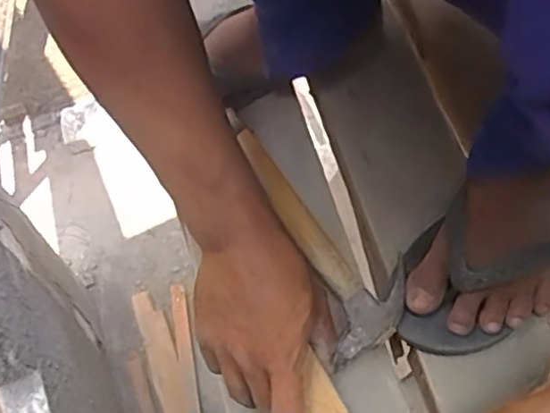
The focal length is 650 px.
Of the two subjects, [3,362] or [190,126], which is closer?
[190,126]

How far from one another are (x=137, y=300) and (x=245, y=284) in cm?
210.2

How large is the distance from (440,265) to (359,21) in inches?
9.64

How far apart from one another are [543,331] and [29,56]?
2603 millimetres

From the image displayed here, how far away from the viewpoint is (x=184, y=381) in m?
2.25

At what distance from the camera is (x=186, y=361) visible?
230.3 centimetres

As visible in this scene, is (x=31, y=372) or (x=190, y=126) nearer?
(x=190, y=126)

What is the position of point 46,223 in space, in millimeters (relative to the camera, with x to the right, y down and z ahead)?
(-933, 71, 2641)

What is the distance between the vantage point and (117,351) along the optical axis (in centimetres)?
232.8

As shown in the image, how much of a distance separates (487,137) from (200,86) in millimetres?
257

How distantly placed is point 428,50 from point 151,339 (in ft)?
6.28

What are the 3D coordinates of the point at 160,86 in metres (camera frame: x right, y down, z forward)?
(-0.070, -0.074, 0.397)

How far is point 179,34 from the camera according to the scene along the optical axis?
0.40m

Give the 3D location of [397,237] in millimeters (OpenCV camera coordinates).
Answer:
(107, 27, 569)

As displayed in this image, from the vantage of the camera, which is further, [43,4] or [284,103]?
[284,103]

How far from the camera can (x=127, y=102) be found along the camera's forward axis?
15.65 inches

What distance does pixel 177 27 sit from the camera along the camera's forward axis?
40.1 cm

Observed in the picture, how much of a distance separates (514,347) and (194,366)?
1.87 meters

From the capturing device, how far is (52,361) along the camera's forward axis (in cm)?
156.0

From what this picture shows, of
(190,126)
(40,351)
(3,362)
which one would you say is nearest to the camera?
(190,126)

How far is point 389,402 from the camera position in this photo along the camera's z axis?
0.51 metres

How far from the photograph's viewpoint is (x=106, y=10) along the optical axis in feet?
1.21

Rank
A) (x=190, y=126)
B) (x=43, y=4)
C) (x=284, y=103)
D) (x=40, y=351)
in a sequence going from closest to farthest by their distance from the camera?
(x=43, y=4) < (x=190, y=126) < (x=284, y=103) < (x=40, y=351)
